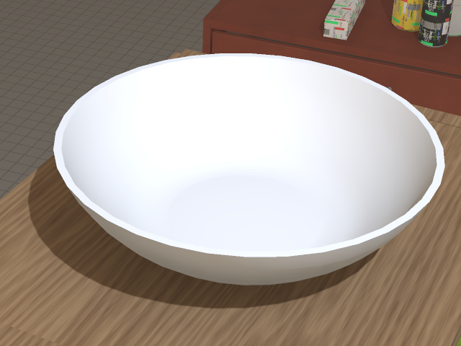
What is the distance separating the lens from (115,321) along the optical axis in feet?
1.305

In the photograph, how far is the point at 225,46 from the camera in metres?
2.062

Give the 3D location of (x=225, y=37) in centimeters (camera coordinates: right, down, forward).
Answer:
(-0.9, -25.0, 205.3)

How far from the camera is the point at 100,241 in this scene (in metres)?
0.438

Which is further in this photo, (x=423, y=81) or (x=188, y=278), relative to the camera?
(x=423, y=81)

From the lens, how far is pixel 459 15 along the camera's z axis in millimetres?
2008

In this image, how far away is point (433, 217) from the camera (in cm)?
46.0

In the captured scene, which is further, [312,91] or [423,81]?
[423,81]

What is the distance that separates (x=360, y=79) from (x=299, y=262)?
128 millimetres

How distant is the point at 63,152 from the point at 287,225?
9.4 centimetres

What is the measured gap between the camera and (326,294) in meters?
0.415

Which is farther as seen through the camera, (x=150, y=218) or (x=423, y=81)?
(x=423, y=81)

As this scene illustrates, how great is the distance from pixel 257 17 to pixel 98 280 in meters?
1.695

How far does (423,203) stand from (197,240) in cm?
9.2

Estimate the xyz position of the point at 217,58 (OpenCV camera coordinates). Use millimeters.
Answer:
(-6, -51, 489)

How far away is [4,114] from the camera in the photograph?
284.9 centimetres

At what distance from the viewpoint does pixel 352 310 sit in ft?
1.338
